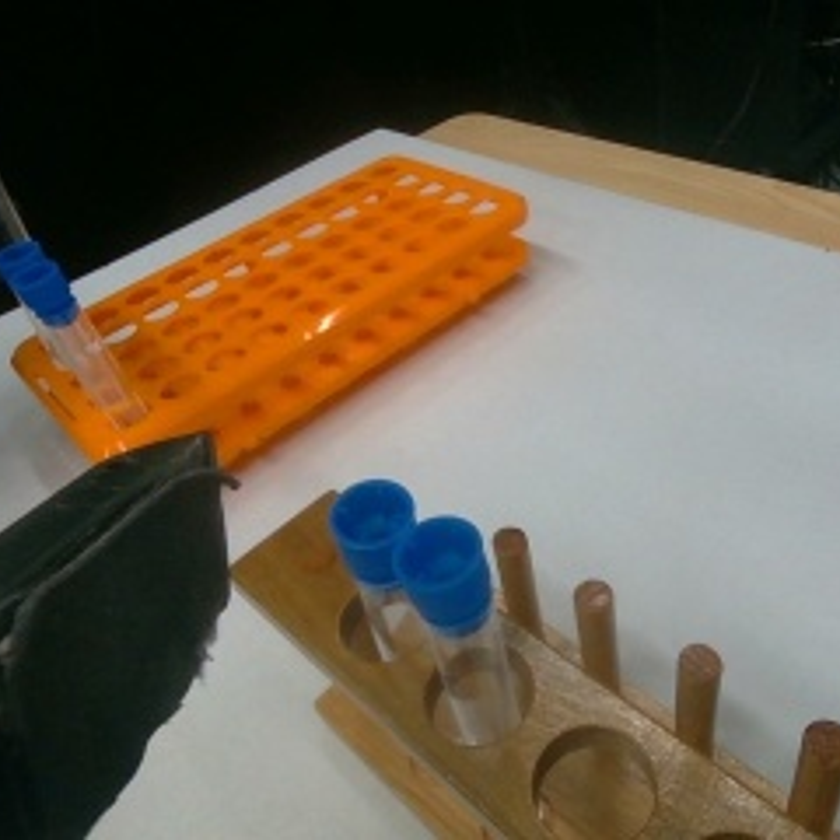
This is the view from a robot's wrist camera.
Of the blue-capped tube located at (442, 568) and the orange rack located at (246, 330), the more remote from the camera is the orange rack.
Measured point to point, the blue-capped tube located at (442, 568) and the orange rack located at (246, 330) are 247 mm apart.
